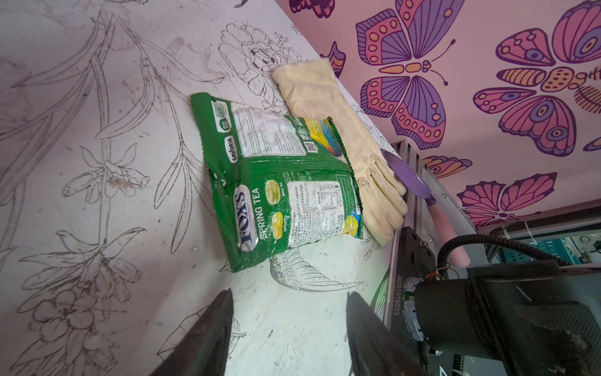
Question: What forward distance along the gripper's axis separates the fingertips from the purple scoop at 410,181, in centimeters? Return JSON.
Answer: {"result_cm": 23.1}

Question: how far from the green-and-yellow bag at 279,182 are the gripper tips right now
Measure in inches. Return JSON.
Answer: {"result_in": 3.2}

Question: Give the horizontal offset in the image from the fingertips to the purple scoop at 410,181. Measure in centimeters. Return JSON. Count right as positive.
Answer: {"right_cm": 18.7}

